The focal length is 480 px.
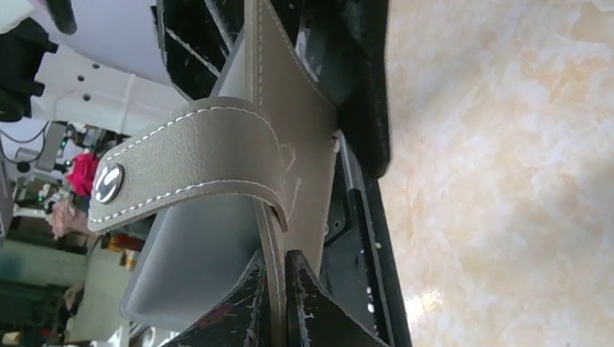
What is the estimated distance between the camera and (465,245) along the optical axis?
0.40 metres

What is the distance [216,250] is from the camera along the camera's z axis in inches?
5.40

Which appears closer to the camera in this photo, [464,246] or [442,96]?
[464,246]

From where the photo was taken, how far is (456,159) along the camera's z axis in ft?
1.45

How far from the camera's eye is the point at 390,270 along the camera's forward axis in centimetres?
47.2

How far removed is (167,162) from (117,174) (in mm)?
14

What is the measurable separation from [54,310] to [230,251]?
5.78 m

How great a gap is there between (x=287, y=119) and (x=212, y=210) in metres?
0.04

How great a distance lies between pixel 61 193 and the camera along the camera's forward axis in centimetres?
329.1

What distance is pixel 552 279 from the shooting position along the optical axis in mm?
332

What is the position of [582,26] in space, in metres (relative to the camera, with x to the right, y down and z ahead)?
(0.211, -0.112, 0.372)

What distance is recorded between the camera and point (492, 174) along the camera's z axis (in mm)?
402

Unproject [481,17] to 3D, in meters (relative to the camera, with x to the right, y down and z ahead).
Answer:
(0.167, -0.150, 0.467)

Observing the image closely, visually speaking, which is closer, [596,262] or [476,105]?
[596,262]

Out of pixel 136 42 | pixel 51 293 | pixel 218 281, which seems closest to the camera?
pixel 218 281

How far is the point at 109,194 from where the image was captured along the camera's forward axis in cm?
11.5

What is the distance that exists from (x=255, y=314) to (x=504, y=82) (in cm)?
39.0

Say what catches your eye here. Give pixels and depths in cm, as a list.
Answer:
- snap strap (193,162): 10.9 cm
